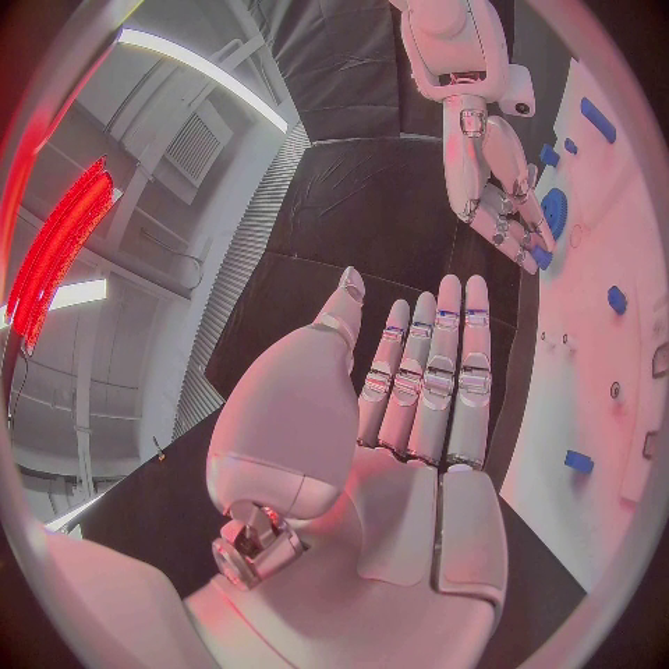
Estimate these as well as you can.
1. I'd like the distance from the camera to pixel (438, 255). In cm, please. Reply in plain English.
The range from the camera to pixel (438, 255) is 65.7 cm.
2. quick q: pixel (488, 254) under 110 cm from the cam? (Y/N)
Y
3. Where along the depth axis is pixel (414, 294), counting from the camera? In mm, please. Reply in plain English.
Pixel (414, 294) has a depth from the camera of 673 mm.
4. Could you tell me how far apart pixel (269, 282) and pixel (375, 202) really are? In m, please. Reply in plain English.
As the crow flies, pixel (269, 282) to pixel (375, 202) is 0.630 m.
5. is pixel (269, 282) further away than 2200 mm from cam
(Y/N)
N
